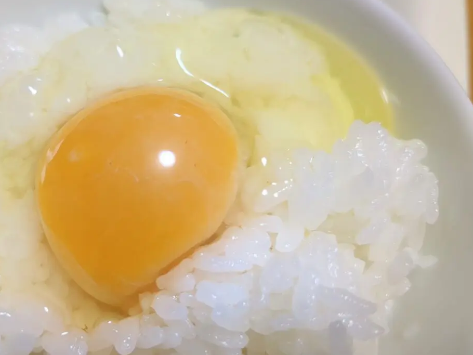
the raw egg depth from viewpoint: 14.9 cm
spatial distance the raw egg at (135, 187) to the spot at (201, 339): 3.0 cm
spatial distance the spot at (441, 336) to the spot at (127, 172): 6.1 cm
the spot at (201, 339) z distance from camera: 14.6 cm
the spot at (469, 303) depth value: 14.0 cm
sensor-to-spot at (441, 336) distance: 14.1 cm
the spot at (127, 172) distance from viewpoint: 15.0 cm
